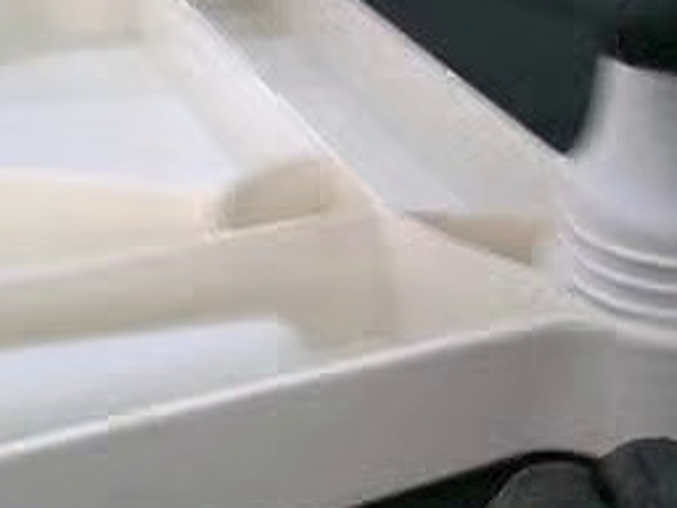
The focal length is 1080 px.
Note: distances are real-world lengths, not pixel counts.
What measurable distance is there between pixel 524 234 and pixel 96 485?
118 millimetres

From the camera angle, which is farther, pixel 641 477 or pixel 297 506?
pixel 297 506

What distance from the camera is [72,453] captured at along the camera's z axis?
0.20 metres

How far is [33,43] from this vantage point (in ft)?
1.30

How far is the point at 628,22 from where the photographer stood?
7.27 inches

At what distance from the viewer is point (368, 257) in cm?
25.0

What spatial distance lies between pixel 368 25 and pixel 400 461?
0.635 feet

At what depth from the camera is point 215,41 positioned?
1.120ft

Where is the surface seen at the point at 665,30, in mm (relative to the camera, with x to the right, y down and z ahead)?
(55, -38, 179)

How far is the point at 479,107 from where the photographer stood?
0.31 m

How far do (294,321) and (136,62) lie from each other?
0.606ft

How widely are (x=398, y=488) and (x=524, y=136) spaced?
0.365ft

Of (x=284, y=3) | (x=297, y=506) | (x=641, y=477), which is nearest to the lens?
(x=641, y=477)

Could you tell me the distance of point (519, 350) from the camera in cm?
22.4

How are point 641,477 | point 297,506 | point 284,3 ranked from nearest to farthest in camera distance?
1. point 641,477
2. point 297,506
3. point 284,3

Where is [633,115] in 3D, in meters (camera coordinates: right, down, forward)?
(0.059, -0.028, 0.213)

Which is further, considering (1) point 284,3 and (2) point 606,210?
(1) point 284,3

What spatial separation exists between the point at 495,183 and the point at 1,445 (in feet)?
0.53

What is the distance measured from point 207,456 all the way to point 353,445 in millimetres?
30

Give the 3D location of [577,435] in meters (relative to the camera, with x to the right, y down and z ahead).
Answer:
(0.054, 0.041, 0.240)

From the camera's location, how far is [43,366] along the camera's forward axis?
0.23 metres

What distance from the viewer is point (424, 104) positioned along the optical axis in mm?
343
